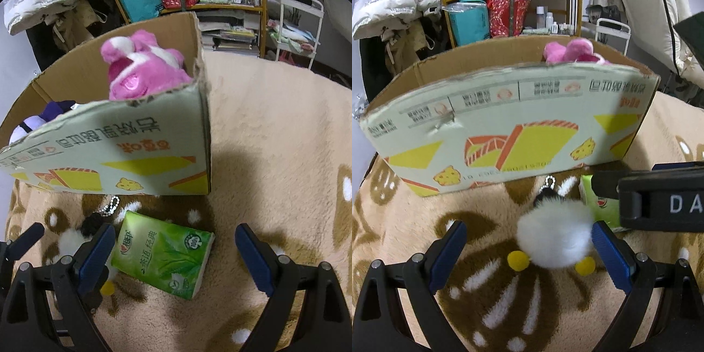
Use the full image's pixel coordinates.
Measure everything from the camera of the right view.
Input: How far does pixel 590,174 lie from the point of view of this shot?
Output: approx. 17.5 centimeters
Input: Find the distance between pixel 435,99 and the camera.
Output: approx. 7.7 centimeters
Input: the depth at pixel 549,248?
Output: approx. 10.3 centimeters
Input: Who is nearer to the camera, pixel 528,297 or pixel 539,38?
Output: pixel 528,297
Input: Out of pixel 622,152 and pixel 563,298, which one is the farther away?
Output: pixel 622,152
